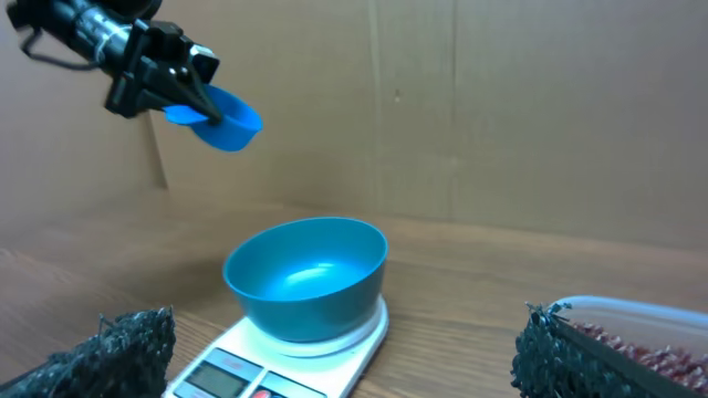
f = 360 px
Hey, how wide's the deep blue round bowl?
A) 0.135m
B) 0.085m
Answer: A)
